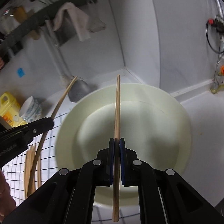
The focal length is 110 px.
- camera-to-point at (x=169, y=164) distance: 17 centimeters
- the point at (x=138, y=100) vs the basin at (x=167, y=124) closest: The basin at (x=167, y=124)
- the point at (x=97, y=74) farther than the point at (x=141, y=129) by: 22 centimeters
- spatial distance the point at (x=84, y=69) to the basin at (x=167, y=124): 39 centimeters
